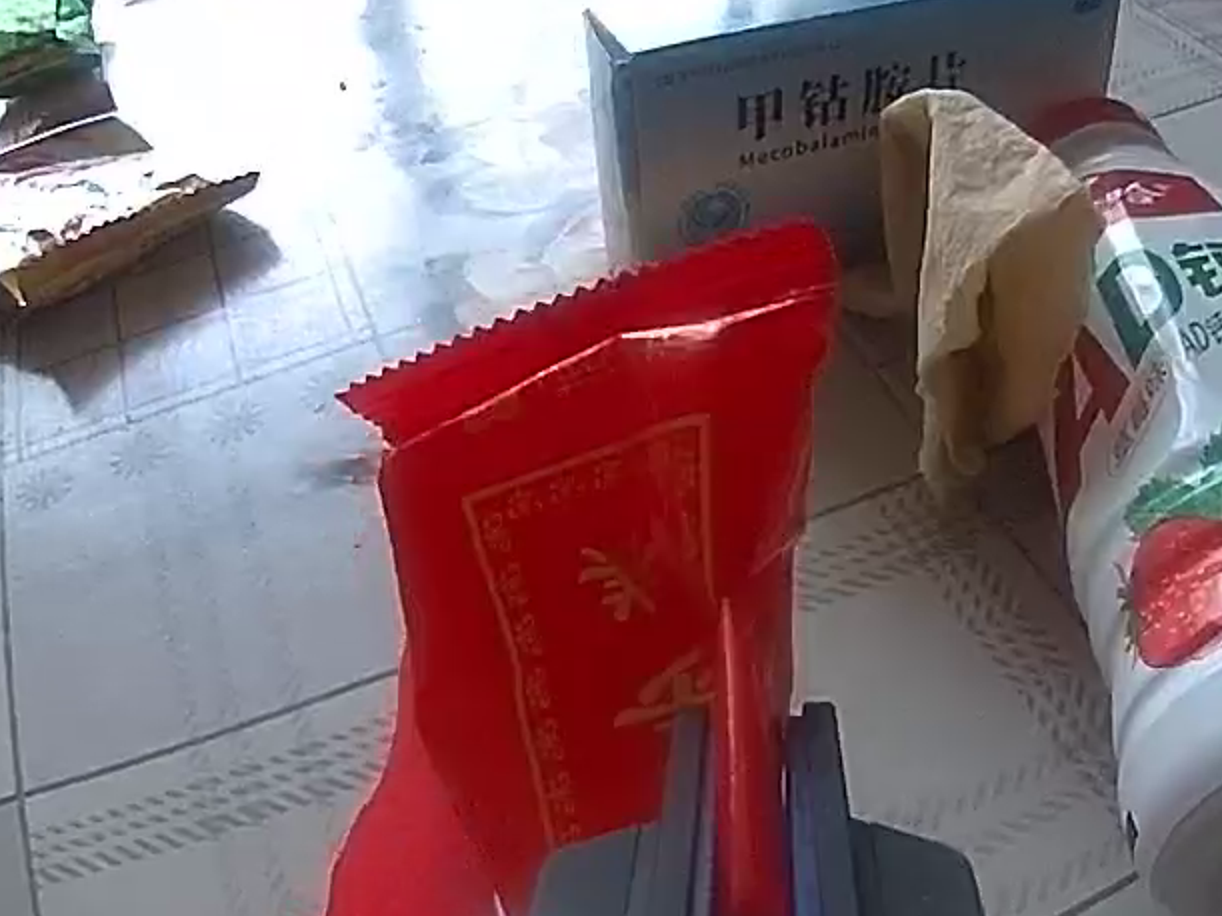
Compared with the blue medicine box at [853, 73], is the red wrapper farther from the camera or closer to it? -> Closer
The red wrapper stays where it is. Does the blue medicine box at [853, 73] need to be moved left or right to reach it? -> Left
Compared to the tan cloth at [983, 275], is the red wrapper more to the left or to the right in this photo? -> Left
Toward the tan cloth at [983, 275], does the blue medicine box at [853, 73] need to move up or down in the image? -> Down
If a person carried the tan cloth at [983, 275] to the red wrapper, would they be moving it farther from the camera or closer to the camera? -> Closer
Is the tan cloth at [983, 275] less than 70 mm in width? -> Yes
Toward the blue medicine box at [853, 73] in the image: is the red wrapper moved up or down? -> Up
